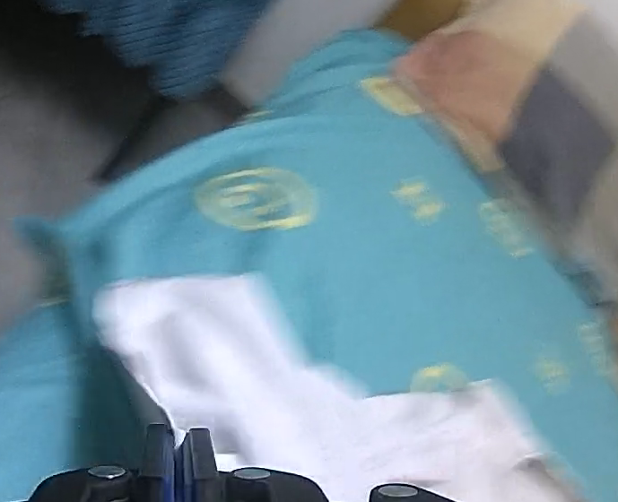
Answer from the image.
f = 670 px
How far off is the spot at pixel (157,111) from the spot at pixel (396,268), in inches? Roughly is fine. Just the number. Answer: 21
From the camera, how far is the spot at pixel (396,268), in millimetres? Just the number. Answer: 498
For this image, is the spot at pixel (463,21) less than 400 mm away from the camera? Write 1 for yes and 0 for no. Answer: 0
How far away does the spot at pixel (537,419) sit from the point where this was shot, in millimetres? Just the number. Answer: 536
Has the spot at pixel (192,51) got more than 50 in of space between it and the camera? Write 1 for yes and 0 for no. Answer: 0
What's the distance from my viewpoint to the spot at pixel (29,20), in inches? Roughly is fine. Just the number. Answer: 41
